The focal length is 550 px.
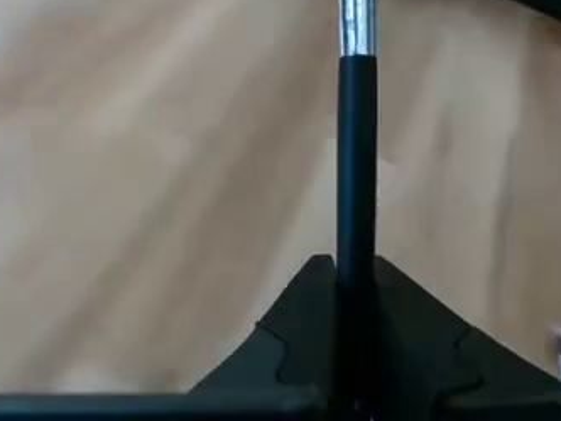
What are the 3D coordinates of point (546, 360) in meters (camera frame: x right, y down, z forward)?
(0.109, 0.062, 0.221)

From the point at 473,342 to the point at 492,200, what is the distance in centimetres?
21.2

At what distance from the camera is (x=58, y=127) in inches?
9.40

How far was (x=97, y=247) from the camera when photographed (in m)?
0.211

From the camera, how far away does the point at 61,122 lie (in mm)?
240

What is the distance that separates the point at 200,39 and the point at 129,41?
0.036 metres

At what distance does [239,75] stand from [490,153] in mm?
138

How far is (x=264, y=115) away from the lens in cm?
26.7

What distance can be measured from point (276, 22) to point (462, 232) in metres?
0.158

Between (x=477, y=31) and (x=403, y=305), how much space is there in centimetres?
31.6

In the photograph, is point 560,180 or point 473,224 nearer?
point 473,224

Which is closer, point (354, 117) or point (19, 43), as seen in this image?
point (354, 117)

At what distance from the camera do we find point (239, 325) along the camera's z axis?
20.5 cm

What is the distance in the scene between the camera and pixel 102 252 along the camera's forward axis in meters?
0.210

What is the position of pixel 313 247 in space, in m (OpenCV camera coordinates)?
(0.014, 0.015, 0.230)

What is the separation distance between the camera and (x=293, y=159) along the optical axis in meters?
0.255

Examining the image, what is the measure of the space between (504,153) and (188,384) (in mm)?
201

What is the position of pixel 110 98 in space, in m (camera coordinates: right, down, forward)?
(-0.078, -0.051, 0.253)

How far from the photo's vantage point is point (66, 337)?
0.624ft

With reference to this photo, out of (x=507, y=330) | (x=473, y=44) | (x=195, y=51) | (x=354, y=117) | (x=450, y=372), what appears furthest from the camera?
(x=473, y=44)

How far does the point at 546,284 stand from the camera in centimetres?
24.3

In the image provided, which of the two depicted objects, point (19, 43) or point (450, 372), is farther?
point (19, 43)

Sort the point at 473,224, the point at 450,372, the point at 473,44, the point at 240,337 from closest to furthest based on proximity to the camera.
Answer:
the point at 450,372, the point at 240,337, the point at 473,224, the point at 473,44
